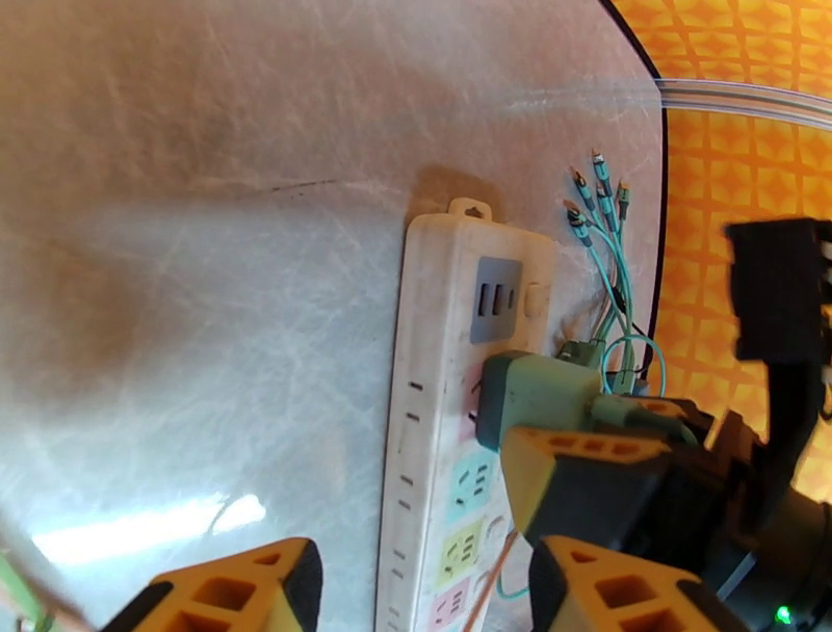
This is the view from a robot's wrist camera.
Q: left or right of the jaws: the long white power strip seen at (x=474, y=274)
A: right
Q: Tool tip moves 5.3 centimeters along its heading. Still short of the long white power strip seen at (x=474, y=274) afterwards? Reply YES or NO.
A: YES.
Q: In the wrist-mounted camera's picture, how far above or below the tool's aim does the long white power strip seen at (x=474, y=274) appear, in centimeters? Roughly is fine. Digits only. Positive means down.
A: -3
